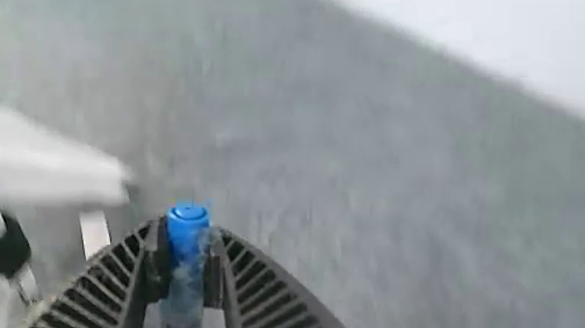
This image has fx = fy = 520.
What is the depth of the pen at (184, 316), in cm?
13.0
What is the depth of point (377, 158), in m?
0.387
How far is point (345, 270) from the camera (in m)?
0.333
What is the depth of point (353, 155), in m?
0.387
